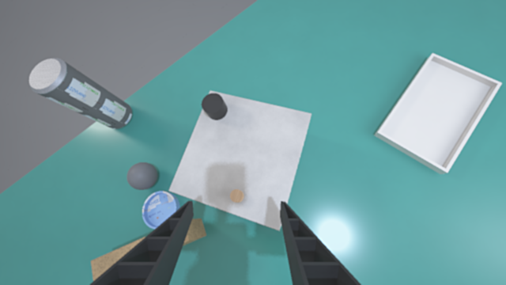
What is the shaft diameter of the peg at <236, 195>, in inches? 0.6
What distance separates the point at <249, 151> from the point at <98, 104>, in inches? 9.7
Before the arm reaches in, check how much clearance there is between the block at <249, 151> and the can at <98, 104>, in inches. 6.5
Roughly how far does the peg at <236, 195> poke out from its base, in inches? 0.3
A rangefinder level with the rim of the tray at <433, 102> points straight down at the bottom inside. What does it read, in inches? 0.4
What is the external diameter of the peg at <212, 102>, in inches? 1.1
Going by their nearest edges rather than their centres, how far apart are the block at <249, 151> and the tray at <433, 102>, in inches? 3.9
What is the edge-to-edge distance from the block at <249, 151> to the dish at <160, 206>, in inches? 0.9
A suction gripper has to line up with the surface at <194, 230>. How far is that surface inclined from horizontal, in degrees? 90
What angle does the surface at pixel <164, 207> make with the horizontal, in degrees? 0
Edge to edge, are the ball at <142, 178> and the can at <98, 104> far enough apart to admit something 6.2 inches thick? No.
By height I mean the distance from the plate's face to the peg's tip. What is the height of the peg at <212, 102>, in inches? 0.9
